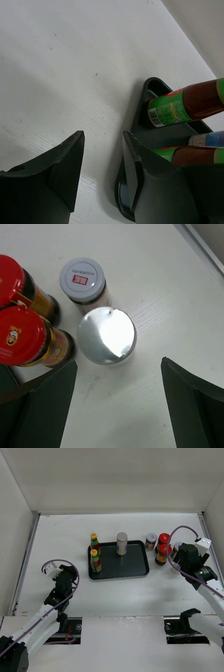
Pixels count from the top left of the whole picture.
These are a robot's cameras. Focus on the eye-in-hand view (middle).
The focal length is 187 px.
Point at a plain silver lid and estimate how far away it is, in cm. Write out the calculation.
Location: (107, 335)
Opposite edges: (76, 335), (136, 335)
Size in pixels = 136 - 76 = 60 px
Real size: about 6.0 cm
Distance = focal length * real size / size in pixels = 187 * 6.0 / 60 = 18.7 cm
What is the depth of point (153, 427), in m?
0.30
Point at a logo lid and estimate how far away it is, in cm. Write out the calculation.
Location: (82, 275)
Opposite edges: (68, 262), (98, 298)
Size in pixels = sqrt((98 - 68)^2 + (298 - 262)^2) = 47 px
Real size: about 6.4 cm
Distance = focal length * real size / size in pixels = 187 * 6.4 / 47 = 25.5 cm
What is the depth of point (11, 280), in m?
0.21
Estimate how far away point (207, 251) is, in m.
0.37
